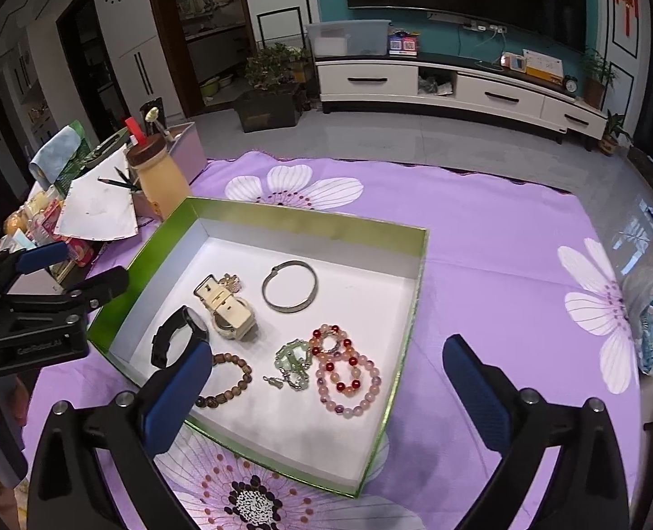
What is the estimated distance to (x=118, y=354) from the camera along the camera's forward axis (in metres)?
0.231

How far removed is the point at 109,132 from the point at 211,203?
12.190 feet

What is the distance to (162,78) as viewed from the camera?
1.782 m

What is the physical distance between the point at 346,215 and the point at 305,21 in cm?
193.3

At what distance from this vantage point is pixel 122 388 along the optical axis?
0.228 m

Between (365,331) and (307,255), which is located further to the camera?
(307,255)

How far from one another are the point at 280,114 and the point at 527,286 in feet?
5.459

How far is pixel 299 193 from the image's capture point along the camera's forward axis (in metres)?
0.389

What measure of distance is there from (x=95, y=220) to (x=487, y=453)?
586mm

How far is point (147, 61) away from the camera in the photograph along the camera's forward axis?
5.329 feet

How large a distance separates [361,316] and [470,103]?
5.499 ft

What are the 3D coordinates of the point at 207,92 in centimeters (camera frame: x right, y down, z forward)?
(-131.5, -188.4, 241.7)

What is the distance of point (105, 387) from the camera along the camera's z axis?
22.8 centimetres

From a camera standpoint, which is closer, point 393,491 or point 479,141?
point 393,491

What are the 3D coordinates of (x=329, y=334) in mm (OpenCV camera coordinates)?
(2, 63, 250)

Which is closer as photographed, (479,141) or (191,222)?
(191,222)

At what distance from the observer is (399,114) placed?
1.530 metres

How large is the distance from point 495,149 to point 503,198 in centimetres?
123.5

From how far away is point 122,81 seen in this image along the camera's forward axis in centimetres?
177.8

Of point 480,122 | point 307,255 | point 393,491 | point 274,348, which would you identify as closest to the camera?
point 393,491

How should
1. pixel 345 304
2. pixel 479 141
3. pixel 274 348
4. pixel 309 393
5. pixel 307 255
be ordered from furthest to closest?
pixel 479 141, pixel 307 255, pixel 345 304, pixel 274 348, pixel 309 393

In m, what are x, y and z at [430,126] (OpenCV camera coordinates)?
(0.612, -0.812, 1.405)

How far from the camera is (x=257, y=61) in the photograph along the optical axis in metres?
1.441
